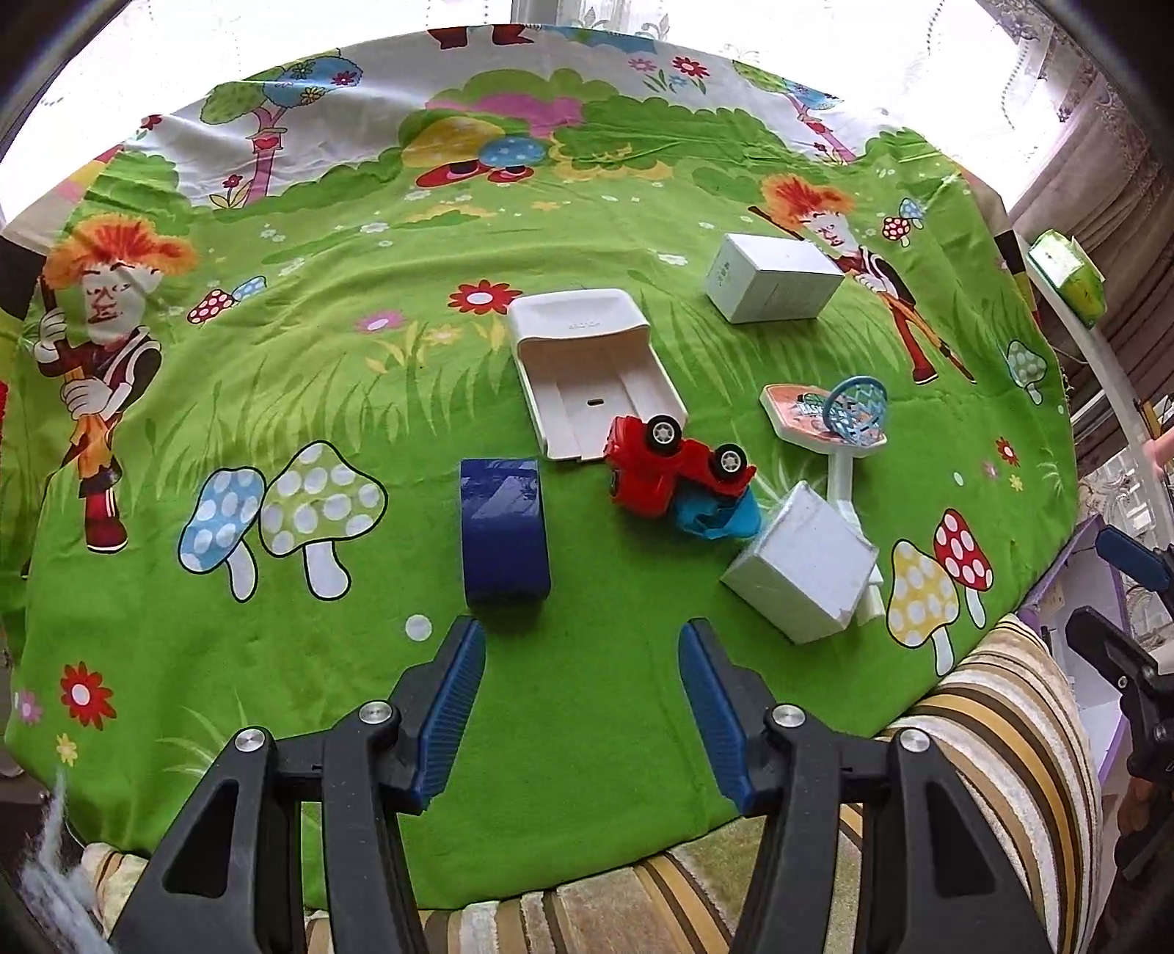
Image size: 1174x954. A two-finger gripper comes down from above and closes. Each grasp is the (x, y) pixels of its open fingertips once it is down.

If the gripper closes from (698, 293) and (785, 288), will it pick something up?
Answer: No

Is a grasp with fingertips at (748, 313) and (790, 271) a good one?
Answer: No

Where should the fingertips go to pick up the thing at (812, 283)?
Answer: [[710, 255], [784, 329]]

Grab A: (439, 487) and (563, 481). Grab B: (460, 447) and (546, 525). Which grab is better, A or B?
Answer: A

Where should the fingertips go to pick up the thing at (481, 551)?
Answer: [[437, 544], [572, 533]]

